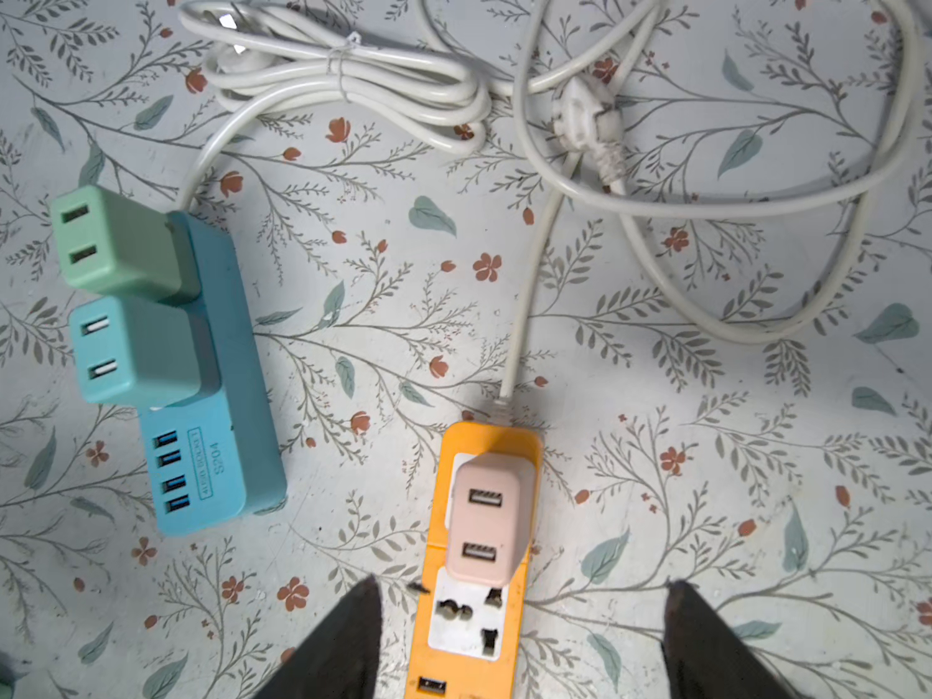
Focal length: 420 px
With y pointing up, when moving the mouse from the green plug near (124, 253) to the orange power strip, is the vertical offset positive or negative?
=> negative
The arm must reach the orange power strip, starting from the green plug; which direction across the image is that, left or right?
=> right
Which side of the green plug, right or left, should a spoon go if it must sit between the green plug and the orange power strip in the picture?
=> right
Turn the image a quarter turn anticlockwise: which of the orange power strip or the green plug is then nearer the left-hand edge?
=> the green plug
